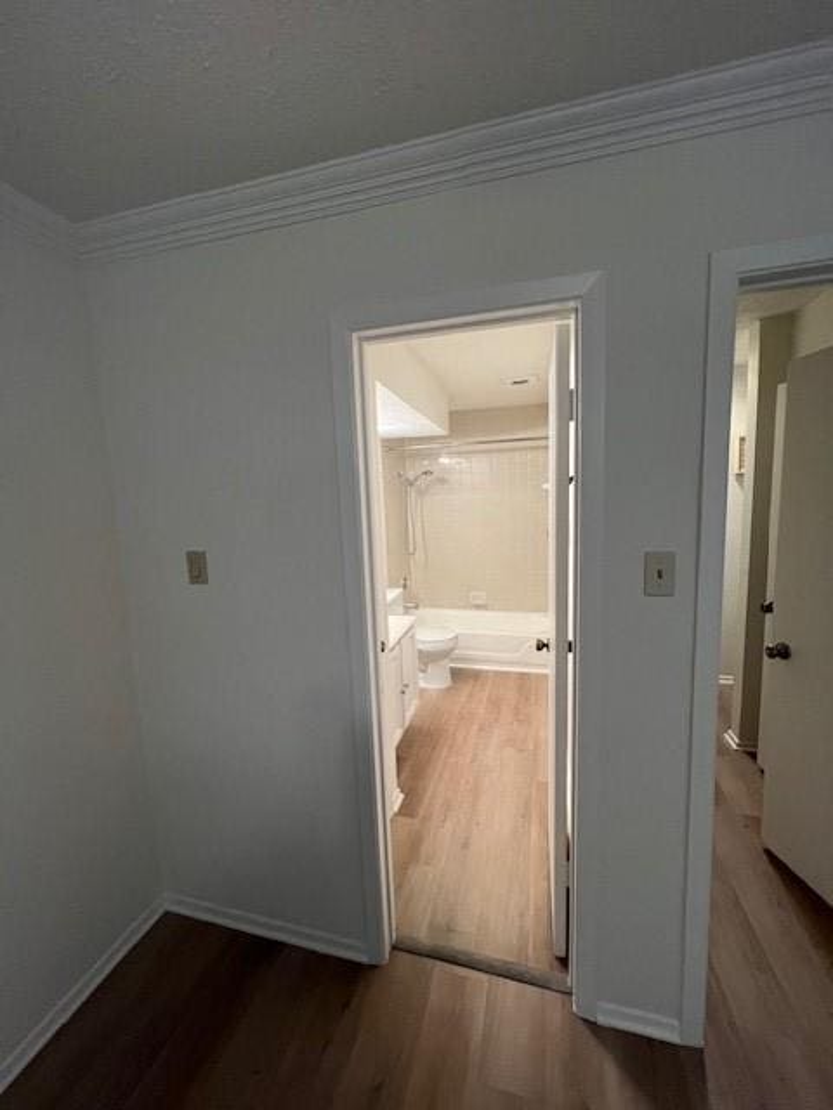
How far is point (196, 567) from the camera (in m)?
1.49
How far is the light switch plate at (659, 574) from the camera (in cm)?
111.7
